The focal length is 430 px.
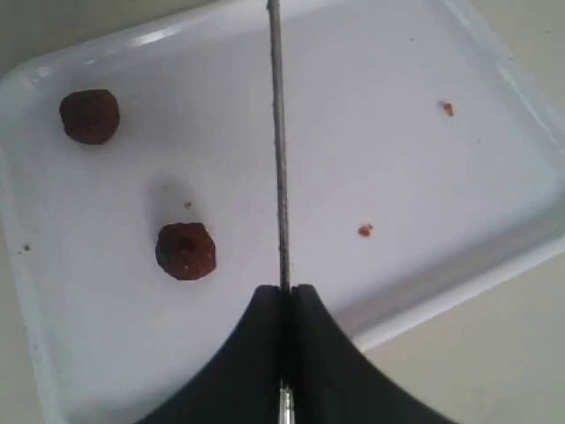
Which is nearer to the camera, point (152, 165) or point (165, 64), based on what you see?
point (152, 165)

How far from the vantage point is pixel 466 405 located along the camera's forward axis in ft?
0.573

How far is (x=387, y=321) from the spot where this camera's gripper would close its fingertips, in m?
0.078

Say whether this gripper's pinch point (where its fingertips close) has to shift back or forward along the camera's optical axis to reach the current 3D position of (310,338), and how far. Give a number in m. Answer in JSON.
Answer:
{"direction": "back", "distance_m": 0.033}

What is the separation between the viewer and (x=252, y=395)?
68mm

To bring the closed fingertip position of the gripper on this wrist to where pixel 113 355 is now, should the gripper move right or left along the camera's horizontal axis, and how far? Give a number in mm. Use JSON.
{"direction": "left", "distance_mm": 71}

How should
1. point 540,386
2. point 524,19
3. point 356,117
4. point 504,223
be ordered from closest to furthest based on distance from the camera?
point 540,386 < point 504,223 < point 356,117 < point 524,19

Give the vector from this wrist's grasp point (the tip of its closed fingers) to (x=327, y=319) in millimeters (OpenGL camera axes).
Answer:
(9, 6, 25)

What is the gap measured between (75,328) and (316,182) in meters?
0.123

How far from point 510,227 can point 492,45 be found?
101 mm

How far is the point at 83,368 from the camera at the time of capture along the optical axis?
17.9 cm

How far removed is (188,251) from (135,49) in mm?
119

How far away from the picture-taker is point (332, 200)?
20.6 centimetres

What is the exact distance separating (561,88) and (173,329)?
227mm

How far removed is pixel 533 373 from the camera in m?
0.179

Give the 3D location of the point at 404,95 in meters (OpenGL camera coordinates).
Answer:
(0.064, 0.051, -0.227)

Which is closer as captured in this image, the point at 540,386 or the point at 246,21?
the point at 540,386

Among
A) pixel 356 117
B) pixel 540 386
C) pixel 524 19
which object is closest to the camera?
pixel 540 386

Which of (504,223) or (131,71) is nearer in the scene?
(504,223)

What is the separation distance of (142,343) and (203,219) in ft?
0.191

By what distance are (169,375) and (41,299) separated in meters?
0.065

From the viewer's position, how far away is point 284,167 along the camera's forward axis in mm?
210

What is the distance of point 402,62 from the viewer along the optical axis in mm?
234

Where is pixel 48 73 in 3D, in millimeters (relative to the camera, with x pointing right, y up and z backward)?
(-120, 62, -226)

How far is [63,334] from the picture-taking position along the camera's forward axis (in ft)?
0.600

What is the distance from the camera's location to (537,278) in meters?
0.193

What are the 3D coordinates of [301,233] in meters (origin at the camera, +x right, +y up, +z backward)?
(0.009, -0.018, -0.200)
